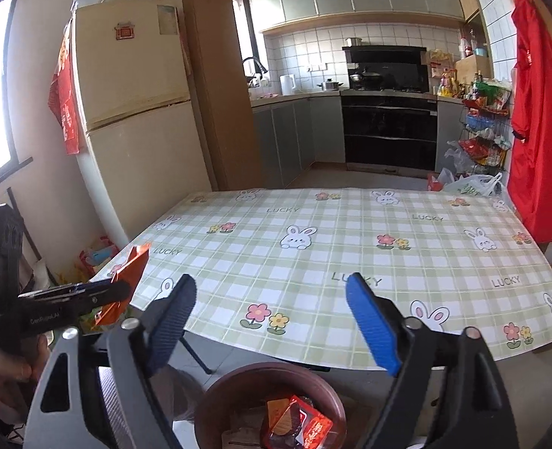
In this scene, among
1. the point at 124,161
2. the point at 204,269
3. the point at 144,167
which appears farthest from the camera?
the point at 144,167

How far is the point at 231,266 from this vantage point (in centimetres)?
48.5

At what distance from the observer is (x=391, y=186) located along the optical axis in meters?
1.785

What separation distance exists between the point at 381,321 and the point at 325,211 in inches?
21.89

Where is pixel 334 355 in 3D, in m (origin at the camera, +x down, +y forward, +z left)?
(0.185, 0.282, -0.082)

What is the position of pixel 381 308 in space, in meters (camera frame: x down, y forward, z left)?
(0.036, 0.087, -0.045)

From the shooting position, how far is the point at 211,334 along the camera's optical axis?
0.338 metres

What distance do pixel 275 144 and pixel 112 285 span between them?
5.082ft

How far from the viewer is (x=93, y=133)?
1.733ft

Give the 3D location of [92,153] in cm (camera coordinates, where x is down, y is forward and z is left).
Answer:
(-23.0, 56.2, 61.5)

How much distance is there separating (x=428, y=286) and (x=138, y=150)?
92.5 centimetres

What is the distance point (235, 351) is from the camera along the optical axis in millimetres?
798

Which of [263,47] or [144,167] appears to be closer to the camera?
[144,167]

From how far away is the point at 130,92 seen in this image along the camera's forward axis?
0.595 m

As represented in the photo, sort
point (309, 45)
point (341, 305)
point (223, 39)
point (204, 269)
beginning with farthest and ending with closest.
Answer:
point (309, 45) > point (223, 39) > point (204, 269) > point (341, 305)

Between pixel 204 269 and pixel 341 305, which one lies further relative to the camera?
pixel 204 269

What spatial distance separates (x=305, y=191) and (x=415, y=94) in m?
1.648

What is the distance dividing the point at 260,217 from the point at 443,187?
128.2 centimetres

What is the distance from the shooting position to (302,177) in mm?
2139

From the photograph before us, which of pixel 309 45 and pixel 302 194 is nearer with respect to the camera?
pixel 302 194

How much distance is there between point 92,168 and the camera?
624mm

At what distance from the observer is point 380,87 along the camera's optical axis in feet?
5.827

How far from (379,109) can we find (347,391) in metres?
2.052
